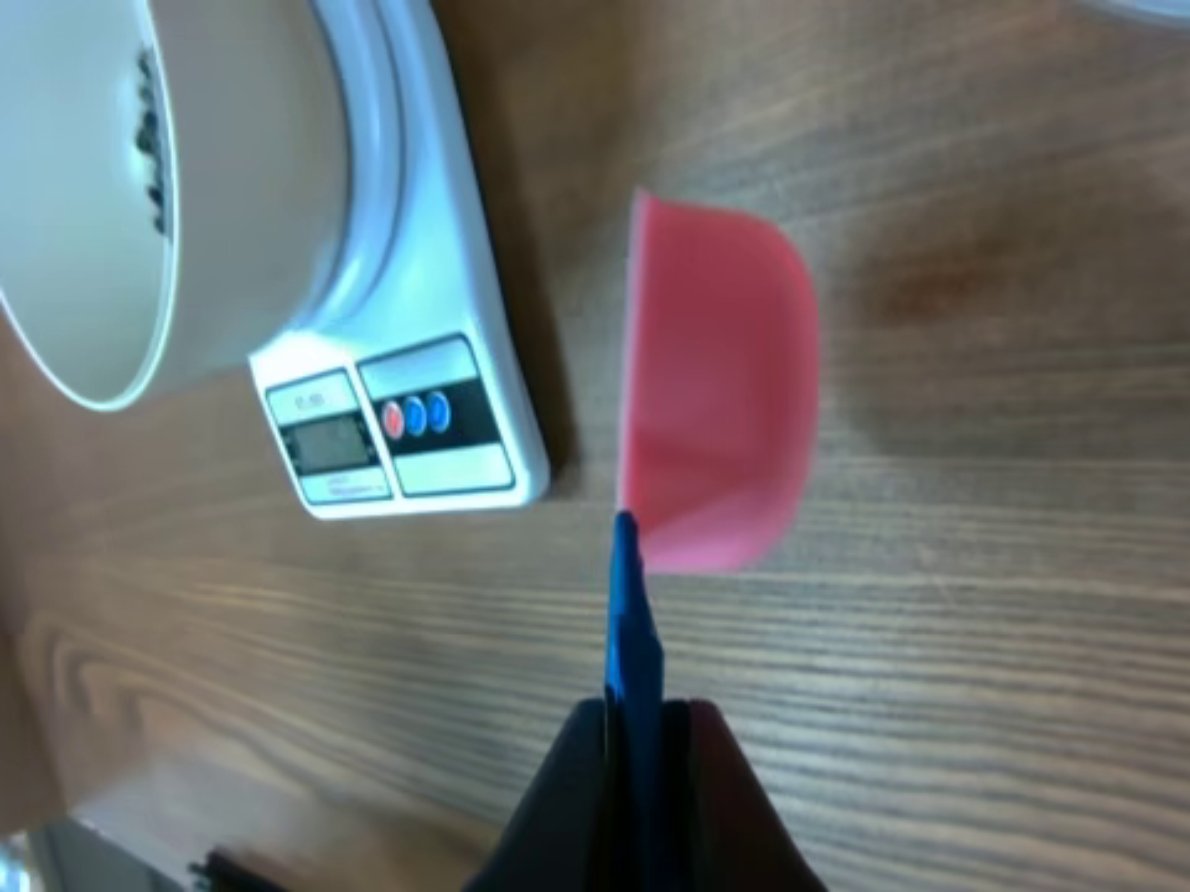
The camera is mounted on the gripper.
**What is the real-world size of the pink scoop at (722, 313) at its longest?
a) 11 cm
b) 6 cm
c) 4 cm**
b

**Find the distance between the scale at (392, 392) and the camera.
a) 30 cm
b) 56 cm**
a

**Range to the bowl at (95, 132)?
a) 30 cm
b) 44 cm
c) 15 cm
d) 21 cm**
a

